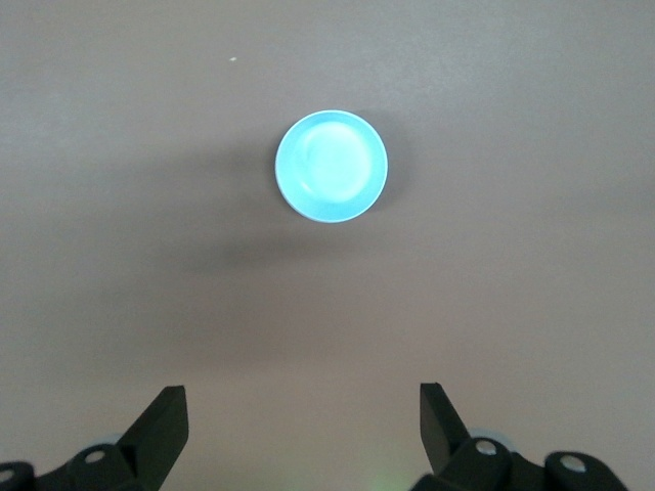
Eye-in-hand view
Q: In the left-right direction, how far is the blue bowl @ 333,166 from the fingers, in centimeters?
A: 1.7 cm to the right
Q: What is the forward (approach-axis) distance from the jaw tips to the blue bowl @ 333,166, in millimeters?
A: 314 mm
